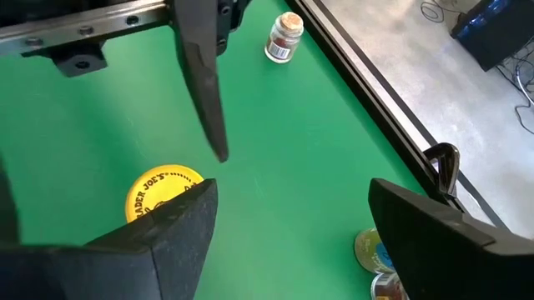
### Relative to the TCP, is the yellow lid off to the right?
nope

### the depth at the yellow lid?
158 millimetres

